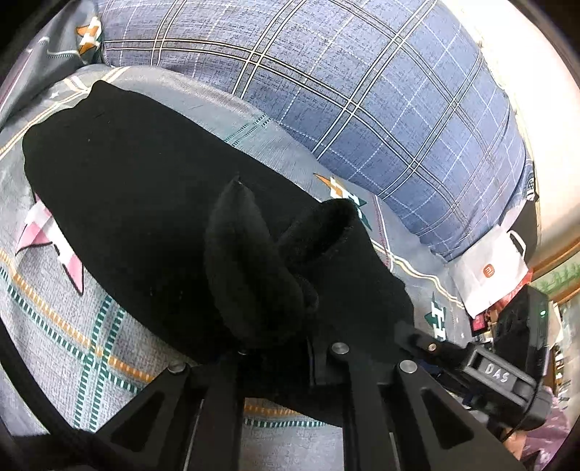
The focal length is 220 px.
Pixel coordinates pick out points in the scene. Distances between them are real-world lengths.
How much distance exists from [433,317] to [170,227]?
0.360 metres

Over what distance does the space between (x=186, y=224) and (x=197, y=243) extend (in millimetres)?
18

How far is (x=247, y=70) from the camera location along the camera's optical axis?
27.3cm

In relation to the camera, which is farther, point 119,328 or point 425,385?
point 119,328

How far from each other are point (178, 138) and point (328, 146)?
25.1cm

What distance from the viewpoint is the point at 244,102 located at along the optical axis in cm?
30.9

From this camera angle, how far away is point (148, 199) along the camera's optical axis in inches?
5.60

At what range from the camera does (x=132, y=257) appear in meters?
0.119

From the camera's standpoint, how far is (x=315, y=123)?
0.327m

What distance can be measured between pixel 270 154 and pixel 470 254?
567mm

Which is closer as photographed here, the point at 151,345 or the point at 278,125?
the point at 151,345

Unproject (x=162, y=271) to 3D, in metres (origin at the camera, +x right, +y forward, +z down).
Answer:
(-0.080, 0.125, 0.015)

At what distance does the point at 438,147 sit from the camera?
1.075 feet

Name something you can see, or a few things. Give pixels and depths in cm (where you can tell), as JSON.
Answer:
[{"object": "blue plaid pillow", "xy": [363, 90], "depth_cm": 28.9}, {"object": "white paper bag", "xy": [489, 272]}, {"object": "grey star-patterned bed sheet", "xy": [54, 311]}, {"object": "black pants", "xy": [137, 203], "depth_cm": 13.6}]

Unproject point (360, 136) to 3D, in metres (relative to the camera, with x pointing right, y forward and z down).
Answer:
(0.123, 0.334, -0.192)

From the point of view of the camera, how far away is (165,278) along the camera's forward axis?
0.124m

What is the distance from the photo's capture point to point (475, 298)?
0.399m

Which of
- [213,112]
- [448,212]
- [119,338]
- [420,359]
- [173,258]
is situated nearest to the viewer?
[119,338]
